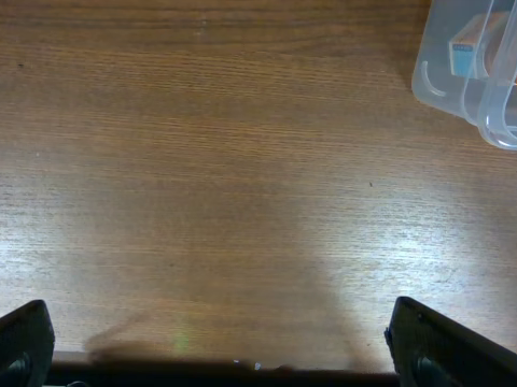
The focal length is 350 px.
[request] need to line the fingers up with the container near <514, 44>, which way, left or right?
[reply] Right.
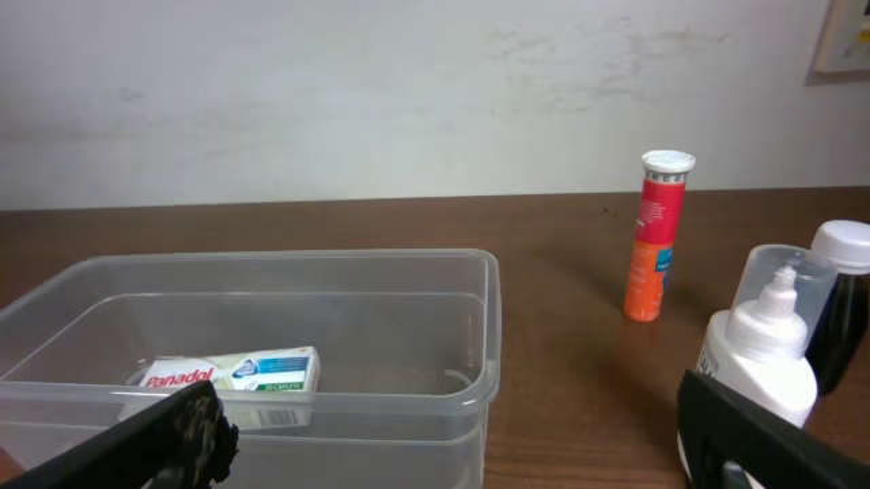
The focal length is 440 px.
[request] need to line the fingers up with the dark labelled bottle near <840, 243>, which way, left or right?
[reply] Right.
